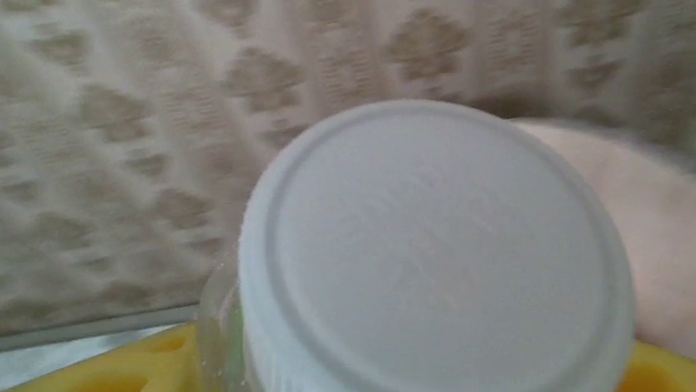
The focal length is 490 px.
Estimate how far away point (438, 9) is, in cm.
38.2
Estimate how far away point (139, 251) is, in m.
0.57
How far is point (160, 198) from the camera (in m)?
0.51
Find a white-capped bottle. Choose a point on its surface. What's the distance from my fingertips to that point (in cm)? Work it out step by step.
Where the fingertips would meet: at (368, 340), depth ≈ 9.3 cm
White-capped bottle: at (434, 269), depth ≈ 5.9 cm
Forward = object depth - fingertip depth = 5.9 - 9.3 = -3.4 cm
Right of the fingertips ≈ 0.8 cm
Down from the fingertips ≈ -2.2 cm
Total distance = sqrt(forward^2 + right^2 + down^2) = sqrt((-3.4)^2 + 0.8^2 + (-2.2)^2) = 4.1 cm
